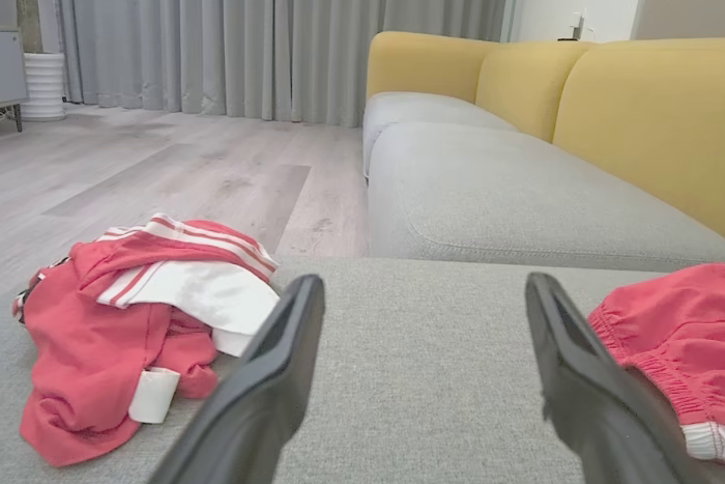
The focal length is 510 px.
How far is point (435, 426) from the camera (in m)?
0.278
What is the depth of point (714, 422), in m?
0.252
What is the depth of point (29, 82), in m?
2.646
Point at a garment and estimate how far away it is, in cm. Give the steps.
Location: (158, 296)
Endpoints: (33, 382), (263, 249)
Size in pixels = √((263 - 33)² + (382 - 249)²) = 266 px
Physical size ≈ 15.9 cm
Depth = focal length × physical size / size in pixels = 510 × 15.9 / 266 = 30.5 cm
